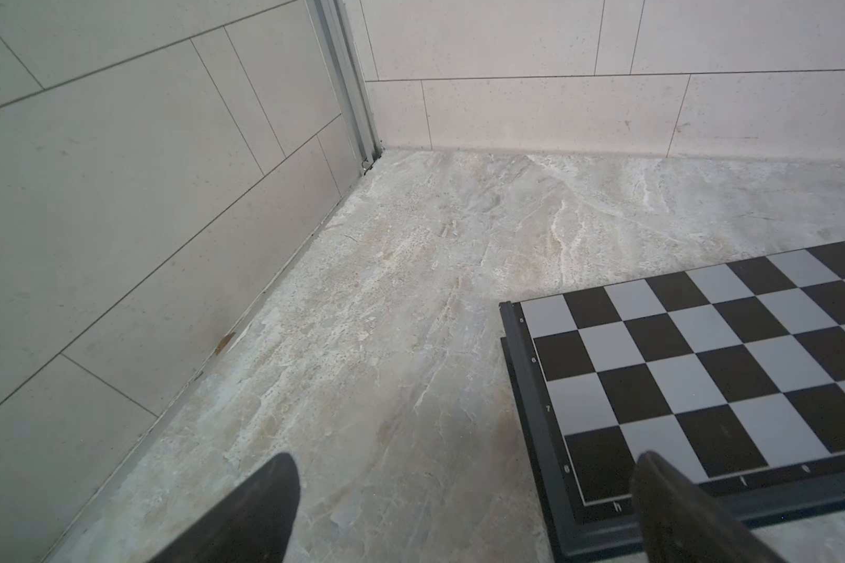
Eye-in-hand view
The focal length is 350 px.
Question: Say whether the checkerboard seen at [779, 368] is left of the gripper.
Answer: No.

Question: Along the viewing direction, how far away is the checkerboard? No need to be exact.
Answer: I'd estimate 18 centimetres.

